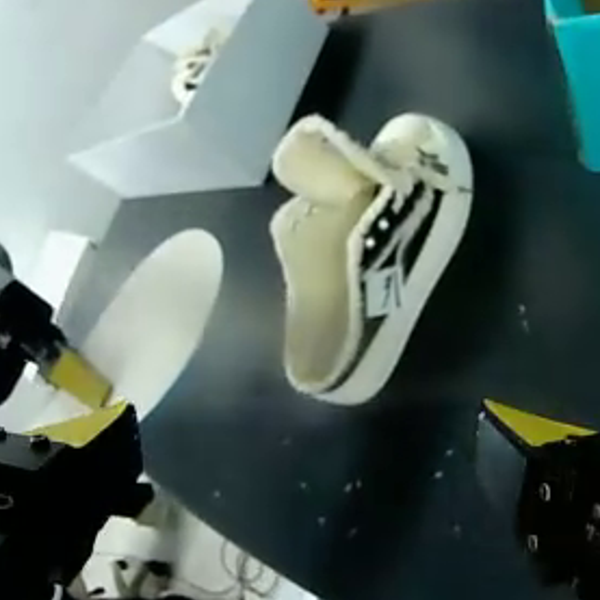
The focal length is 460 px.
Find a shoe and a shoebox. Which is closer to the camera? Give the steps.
Shoe: at (373, 224), depth ≈ 31.1 cm
Shoebox: at (146, 144), depth ≈ 54.9 cm
Comparison: 31.1 < 54.9
Closer: shoe
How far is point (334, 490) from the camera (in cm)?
33.2
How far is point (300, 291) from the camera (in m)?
0.356
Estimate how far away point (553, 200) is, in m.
0.328
